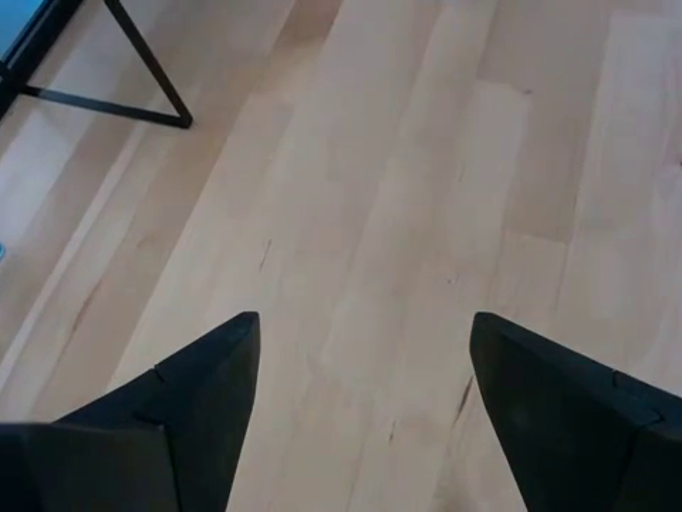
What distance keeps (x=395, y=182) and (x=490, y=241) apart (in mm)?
84

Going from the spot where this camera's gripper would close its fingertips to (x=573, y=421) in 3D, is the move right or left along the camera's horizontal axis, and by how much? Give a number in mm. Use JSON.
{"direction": "right", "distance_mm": 29}

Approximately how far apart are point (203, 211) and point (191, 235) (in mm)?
23

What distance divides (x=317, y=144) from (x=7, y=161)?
296 millimetres

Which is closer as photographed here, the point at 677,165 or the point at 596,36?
the point at 677,165

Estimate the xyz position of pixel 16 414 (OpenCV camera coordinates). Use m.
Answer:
(-0.239, 0.117, 0.324)

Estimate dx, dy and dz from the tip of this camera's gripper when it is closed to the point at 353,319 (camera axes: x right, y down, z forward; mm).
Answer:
(2, 24, 215)

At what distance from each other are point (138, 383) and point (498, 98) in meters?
0.380

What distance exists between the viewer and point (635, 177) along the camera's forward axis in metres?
0.342

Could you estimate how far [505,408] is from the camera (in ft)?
0.295

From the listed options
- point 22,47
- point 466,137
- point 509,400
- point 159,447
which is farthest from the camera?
point 22,47

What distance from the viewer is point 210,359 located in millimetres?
80

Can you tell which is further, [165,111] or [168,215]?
[165,111]

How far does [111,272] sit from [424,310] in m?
0.246

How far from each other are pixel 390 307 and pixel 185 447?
265 mm

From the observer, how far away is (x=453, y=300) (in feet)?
1.055

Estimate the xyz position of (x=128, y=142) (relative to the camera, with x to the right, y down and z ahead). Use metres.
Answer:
(-0.193, -0.103, 0.409)

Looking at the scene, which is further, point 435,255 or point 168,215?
point 168,215

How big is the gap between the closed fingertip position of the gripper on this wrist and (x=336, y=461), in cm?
21.2

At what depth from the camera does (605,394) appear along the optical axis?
6.7cm

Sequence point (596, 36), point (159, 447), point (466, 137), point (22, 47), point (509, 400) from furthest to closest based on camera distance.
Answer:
point (22, 47) → point (596, 36) → point (466, 137) → point (509, 400) → point (159, 447)

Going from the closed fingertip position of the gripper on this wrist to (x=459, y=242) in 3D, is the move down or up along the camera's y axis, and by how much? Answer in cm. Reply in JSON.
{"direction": "up", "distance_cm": 3.0}

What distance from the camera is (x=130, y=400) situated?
0.064m

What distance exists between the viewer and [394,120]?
1.263ft

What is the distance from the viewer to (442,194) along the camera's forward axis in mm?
354

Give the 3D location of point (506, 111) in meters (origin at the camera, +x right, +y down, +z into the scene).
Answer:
(0.133, -0.116, 0.376)

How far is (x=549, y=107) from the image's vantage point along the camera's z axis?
373mm
